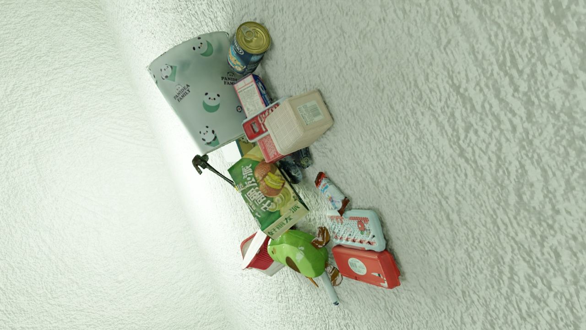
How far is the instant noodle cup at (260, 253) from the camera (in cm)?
136.0
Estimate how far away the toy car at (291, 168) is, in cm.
101.4
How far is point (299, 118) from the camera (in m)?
0.787
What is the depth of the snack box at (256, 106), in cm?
98.4
